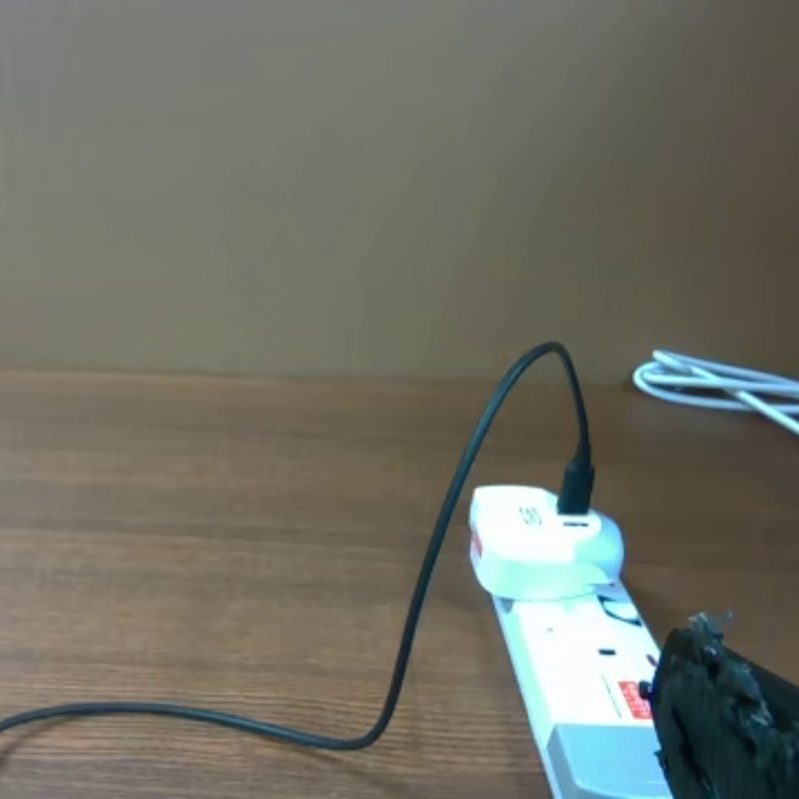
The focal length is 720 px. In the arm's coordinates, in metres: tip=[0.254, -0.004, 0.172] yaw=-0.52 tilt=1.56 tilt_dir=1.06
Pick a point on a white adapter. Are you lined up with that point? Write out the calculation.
White adapter: pixel (542, 540)
Spot straight below the gripper: below the picture
Gap right in the picture ≈ 0.115 m
Gap up in the picture ≈ 0.212 m
Picture right, in the arm's axes = (cos(yaw), sin(yaw)) = (cos(-0.52), sin(-0.52)) = (0.868, -0.497)
Picture up, in the arm's axes = (-sin(yaw), cos(yaw)) = (0.497, 0.868)
Move = gap right * picture right + gap up * picture up = 0.115 * (0.868, -0.497) + 0.212 * (0.497, 0.868) = (0.205, 0.127) m
New position = tip + move = (0.254, -0.004) + (0.205, 0.127) = (0.459, 0.123) m
Length of the move = sqrt(0.205^2 + 0.127^2) = 0.241 m
Lined up (within 0.02 m)? 0.241 >= 0.02, so no
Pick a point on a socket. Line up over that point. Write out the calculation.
Socket: pixel (593, 655)
Spot straight below the gripper: below the picture
Gap right in the picture ≈ 0.132 m
Gap up in the picture ≈ 0.169 m
Picture right, in the arm's axes = (cos(yaw), sin(yaw)) = (cos(-0.52), sin(-0.52)) = (0.868, -0.497)
Picture up, in the arm's axes = (-sin(yaw), cos(yaw)) = (0.497, 0.868)
Move = gap right * picture right + gap up * picture up = 0.132 * (0.868, -0.497) + 0.169 * (0.497, 0.868) = (0.199, 0.081) m
New position = tip + move = (0.254, -0.004) + (0.199, 0.081) = (0.453, 0.077) m
Length of the move = sqrt(0.199^2 + 0.081^2) = 0.215 m
Lined up before the move (within 0.02 m)? 0.215 >= 0.02, so no
